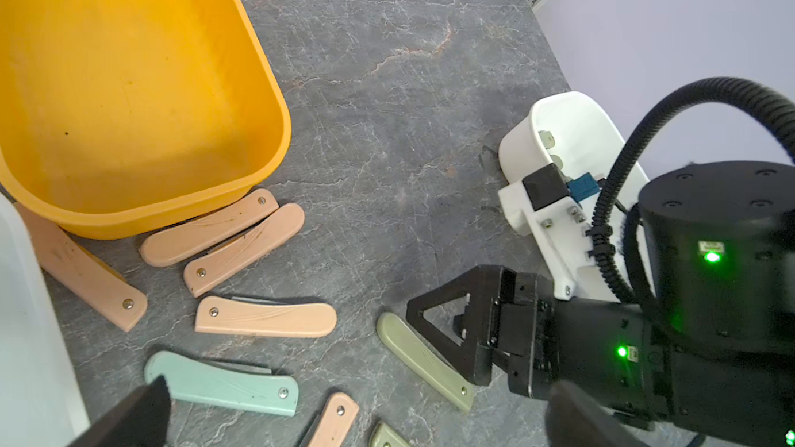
### What's the forward offset of the yellow plastic tub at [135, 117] from the fingertips along the tool axis?
About 0.221 meters, forward only.

### Please find the distance between the teal knife at [231, 385] and the gripper's fingertips.
0.182 meters in a straight line.

### Does the yellow plastic tub appear on the left or right relative to the tool tip?
Hmm, left.

